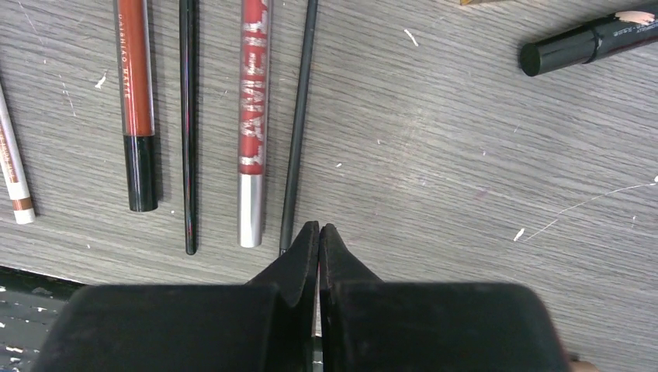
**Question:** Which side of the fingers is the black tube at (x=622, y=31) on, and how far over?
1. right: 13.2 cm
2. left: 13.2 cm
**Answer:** 1.

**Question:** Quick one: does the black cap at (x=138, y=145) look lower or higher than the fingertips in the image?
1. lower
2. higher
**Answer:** 2.

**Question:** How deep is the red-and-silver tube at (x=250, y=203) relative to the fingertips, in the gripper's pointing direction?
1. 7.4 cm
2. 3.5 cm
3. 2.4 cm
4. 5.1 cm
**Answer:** 3.

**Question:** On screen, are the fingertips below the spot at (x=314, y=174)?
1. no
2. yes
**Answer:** 2.

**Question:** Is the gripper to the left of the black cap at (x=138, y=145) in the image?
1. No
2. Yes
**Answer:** 1.

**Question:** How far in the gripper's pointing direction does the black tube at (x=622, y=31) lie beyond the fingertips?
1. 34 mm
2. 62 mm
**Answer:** 2.

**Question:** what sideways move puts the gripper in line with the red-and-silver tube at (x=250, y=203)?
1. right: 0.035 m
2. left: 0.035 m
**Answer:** 2.

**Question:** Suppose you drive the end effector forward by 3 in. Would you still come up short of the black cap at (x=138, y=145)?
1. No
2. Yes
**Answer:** 1.

